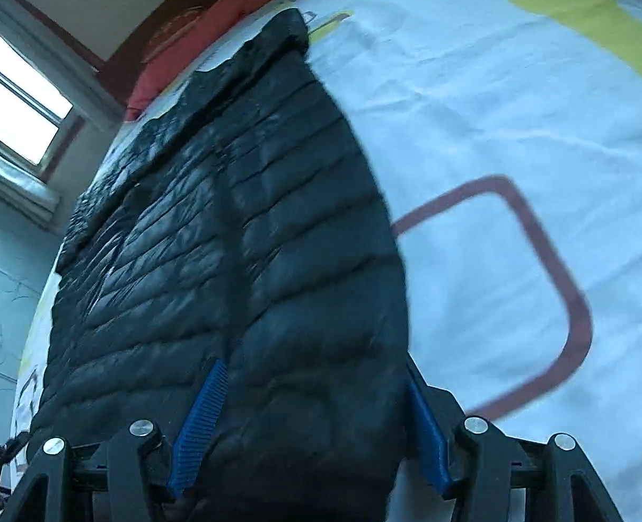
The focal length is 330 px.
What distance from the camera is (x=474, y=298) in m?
0.11

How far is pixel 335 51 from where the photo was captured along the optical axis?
0.28m

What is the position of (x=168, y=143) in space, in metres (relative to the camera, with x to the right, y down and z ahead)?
(-0.189, -0.151, 0.361)

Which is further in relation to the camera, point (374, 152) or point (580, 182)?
point (374, 152)

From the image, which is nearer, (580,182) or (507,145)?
(580,182)

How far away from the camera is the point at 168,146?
36.1cm

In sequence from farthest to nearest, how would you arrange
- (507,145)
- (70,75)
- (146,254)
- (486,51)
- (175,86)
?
(70,75), (175,86), (146,254), (486,51), (507,145)

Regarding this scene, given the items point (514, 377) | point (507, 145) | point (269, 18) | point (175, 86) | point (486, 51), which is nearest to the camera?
point (514, 377)

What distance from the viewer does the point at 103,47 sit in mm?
1362

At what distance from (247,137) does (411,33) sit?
0.547ft

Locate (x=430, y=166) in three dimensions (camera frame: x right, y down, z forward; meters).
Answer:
(0.053, -0.046, 0.147)

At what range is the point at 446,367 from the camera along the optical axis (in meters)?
0.11

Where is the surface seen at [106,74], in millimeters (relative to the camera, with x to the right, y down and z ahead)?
(-1302, -1190, 1458)

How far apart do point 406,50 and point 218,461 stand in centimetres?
28.3

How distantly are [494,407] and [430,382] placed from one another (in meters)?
0.03

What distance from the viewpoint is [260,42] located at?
1.251ft

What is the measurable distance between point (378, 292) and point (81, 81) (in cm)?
225.7

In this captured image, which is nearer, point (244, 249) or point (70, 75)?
point (244, 249)

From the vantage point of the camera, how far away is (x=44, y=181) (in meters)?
1.86

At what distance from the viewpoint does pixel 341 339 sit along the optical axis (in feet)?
0.38

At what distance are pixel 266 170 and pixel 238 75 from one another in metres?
0.22

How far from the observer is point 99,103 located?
4.996ft
